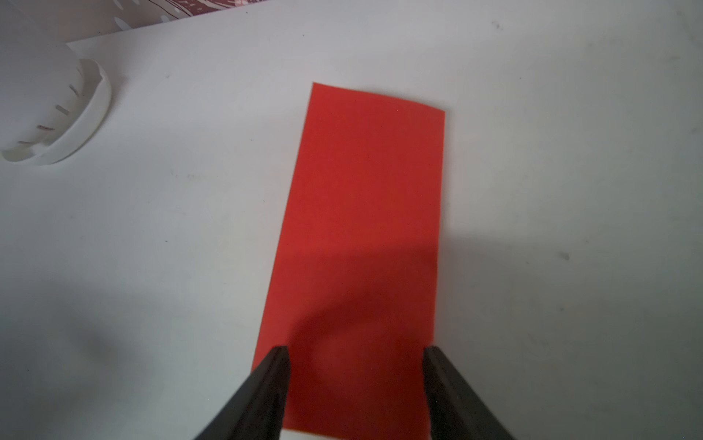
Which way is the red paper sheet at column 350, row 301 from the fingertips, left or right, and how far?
2 mm to the left or so.

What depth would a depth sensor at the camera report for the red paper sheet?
105 mm or so.

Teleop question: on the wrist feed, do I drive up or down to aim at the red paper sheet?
The answer is up.

